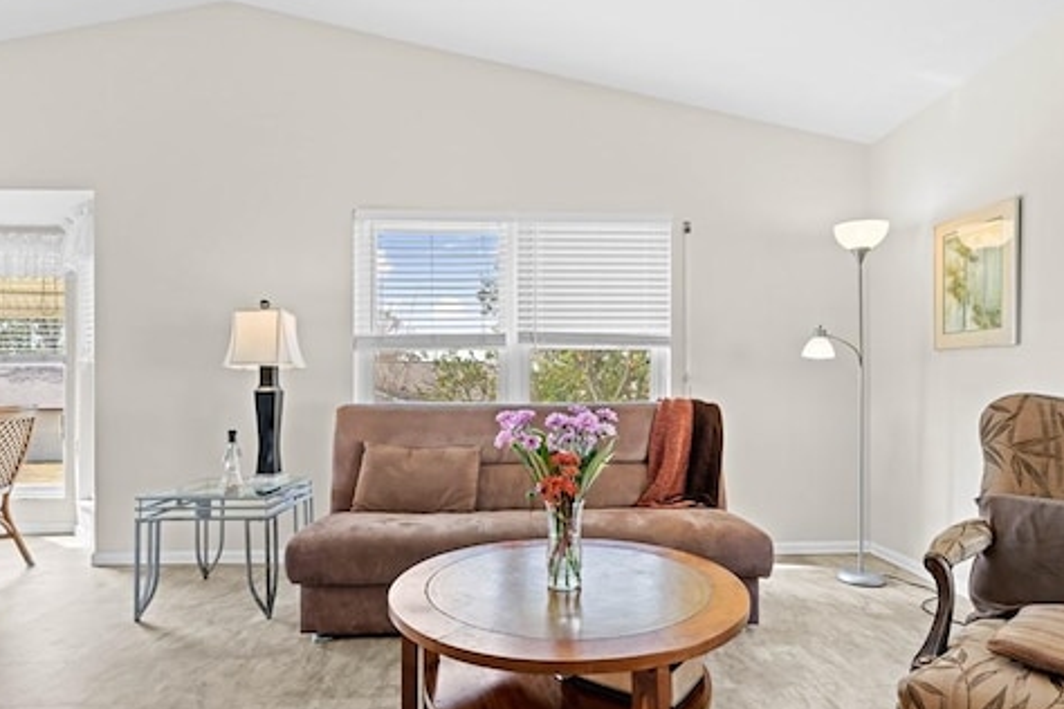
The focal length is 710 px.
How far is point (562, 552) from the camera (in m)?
1.915
